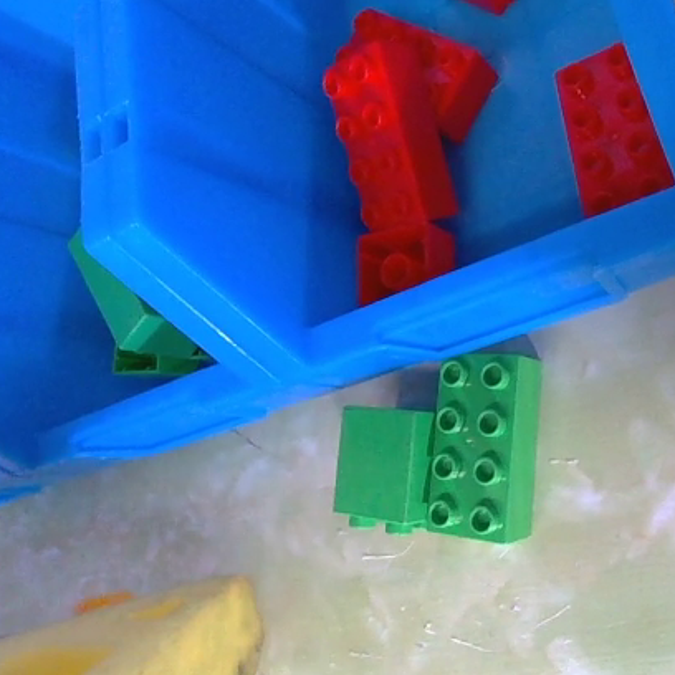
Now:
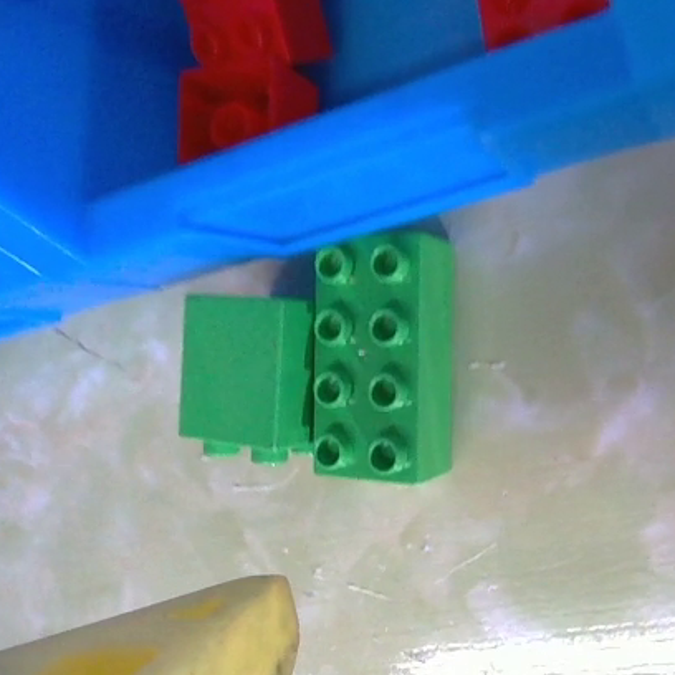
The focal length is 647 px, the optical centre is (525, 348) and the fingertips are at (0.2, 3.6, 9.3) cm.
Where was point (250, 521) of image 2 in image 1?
[375, 584]
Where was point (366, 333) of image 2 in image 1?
[474, 426]
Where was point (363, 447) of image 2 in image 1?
[466, 512]
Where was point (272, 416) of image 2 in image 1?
[404, 498]
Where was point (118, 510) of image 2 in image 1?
[269, 573]
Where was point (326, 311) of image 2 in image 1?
[446, 408]
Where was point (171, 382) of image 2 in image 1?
[318, 470]
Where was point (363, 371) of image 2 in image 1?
[469, 454]
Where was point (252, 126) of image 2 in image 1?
[411, 271]
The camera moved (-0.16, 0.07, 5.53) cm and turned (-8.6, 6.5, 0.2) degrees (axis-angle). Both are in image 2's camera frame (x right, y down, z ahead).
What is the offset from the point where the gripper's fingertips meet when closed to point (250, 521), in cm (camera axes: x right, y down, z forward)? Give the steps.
In image 1: (375, 584)
Lens distortion: small
Without the rotation = (375, 584) rotated by (8.6, -6.5, -0.2) degrees = (304, 485)
Parallax in x = 304 - 250 = 54 px
Pixels from centre = 304 - 525 = -221 px
Depth = (focal length · move right - pixels from centre · move ahead) / parallax = (647 · (-0.16) - (-221) · 5.53) / 54 = (-103.52 - (-1222.13)) / 54 = 1118.61 / 54 = 20.7 cm
Right of the camera = (x - centre x) · depth / focal length = (250 - 525) · 20.7 / 647 = -8.8 cm
Down from the camera = (y - centre y) · depth / focal length = (521 - 348) · 20.7 / 647 = 5.5 cm
Offset = (right, down, depth) - fingertips = (-8.8, 5.5, 20.7) - (0.2, 3.6, 9.3) = (-9.0, 1.9, 11.4) cm
Between the fingers? no
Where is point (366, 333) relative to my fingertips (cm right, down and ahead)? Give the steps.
In image 1: (474, 426)
Lens distortion: small
Without the rotation = (474, 426) rotated by (8.6, -6.5, -0.2) degrees = (400, 329)
Parallax in x = 400 - 366 = 34 px
Pixels from centre = 400 - 525 = -125 px
Depth = (focal length · move right - pixels from centre · move ahead) / parallax = (647 · (-0.16) - (-125) · 5.53) / 34 = (-103.52 - (-691.25)) / 34 = 587.73 / 34 = 17.3 cm
Right of the camera = (x - centre x) · depth / focal length = (366 - 525) · 17.3 / 647 = -4.3 cm
Down from the camera = (y - centre y) · depth / focal length = (333 - 348) · 17.3 / 647 = -0.4 cm
Offset = (right, down, depth) - fingertips = (-4.3, -0.4, 17.3) - (0.2, 3.6, 9.3) = (-4.5, -4.0, 8.0) cm
Between the fingers? no
